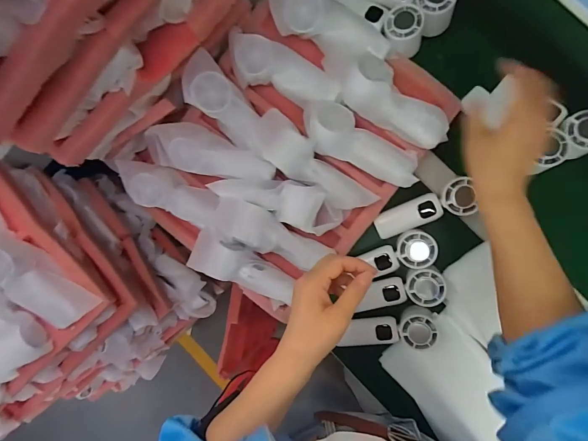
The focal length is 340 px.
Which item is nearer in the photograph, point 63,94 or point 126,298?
point 63,94

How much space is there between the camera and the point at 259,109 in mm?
535

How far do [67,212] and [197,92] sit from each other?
342 mm

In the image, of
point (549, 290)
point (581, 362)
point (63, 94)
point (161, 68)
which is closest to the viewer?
point (581, 362)

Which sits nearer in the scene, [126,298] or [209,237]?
[209,237]

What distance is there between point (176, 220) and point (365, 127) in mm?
328

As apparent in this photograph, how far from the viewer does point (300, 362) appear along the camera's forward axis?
0.323 meters

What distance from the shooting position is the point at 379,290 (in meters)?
0.513

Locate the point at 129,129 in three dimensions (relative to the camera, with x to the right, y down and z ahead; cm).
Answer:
(-25.4, -14.1, 51.8)

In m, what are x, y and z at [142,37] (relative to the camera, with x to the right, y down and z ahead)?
(-0.197, -0.237, 0.435)

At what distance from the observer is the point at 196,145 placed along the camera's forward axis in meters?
0.493

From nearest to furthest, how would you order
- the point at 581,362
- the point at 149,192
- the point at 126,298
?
the point at 581,362
the point at 149,192
the point at 126,298

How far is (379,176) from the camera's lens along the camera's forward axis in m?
0.473

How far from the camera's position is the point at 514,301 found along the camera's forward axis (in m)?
0.347

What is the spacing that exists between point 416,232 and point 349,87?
227 millimetres

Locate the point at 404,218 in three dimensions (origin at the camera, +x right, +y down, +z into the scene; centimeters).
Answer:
(16.9, -0.3, 51.3)

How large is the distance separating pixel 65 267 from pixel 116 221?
0.201m

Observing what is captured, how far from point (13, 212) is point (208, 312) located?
42.8 cm

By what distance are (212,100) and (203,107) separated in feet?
0.056

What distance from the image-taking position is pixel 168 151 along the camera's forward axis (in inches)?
20.07

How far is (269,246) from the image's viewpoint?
487mm

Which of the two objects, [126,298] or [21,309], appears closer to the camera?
[21,309]

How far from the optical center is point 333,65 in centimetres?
47.4
